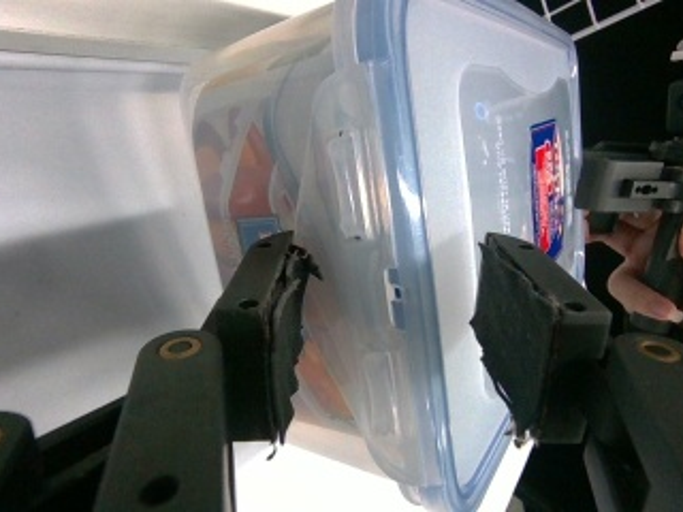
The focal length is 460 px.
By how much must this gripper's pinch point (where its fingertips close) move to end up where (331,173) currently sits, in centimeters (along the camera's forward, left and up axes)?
(-3.0, 1.3, 2.2)

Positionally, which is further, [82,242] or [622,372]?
[82,242]

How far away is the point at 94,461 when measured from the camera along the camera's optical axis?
0.06m

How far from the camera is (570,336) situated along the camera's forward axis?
2.70 inches

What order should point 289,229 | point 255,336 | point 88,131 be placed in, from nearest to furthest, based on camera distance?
point 255,336 < point 289,229 < point 88,131

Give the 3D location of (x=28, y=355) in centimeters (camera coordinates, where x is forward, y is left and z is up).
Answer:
(10.1, 6.8, -2.2)

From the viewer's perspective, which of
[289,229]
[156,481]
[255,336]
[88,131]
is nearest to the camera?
[156,481]

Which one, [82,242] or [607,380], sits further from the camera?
[82,242]

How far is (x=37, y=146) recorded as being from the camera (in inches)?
4.37

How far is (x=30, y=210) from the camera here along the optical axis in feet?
0.35

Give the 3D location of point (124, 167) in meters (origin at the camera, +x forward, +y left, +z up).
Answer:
(0.127, 0.059, 0.024)

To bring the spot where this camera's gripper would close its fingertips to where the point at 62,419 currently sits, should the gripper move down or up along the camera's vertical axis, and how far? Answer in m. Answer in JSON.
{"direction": "down", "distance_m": 0.029}

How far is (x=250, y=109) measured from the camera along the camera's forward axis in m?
0.10

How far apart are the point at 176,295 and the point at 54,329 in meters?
0.03

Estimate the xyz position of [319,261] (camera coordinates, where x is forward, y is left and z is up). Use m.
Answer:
(0.092, 0.004, -0.001)

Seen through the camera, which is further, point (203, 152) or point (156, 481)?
point (203, 152)

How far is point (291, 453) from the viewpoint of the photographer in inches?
5.97

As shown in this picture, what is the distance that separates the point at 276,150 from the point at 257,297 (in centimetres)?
3.3

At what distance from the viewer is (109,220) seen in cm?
12.1

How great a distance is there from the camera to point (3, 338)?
0.323ft

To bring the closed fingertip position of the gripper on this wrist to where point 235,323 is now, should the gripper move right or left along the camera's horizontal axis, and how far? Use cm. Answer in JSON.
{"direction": "left", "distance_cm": 2.8}

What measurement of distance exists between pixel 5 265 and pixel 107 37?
0.200 ft

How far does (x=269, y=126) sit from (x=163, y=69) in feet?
0.23

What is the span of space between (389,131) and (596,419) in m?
0.06

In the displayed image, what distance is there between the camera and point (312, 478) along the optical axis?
0.16 metres

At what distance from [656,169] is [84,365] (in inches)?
9.62

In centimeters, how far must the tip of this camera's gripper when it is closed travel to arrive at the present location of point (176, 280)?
6.1
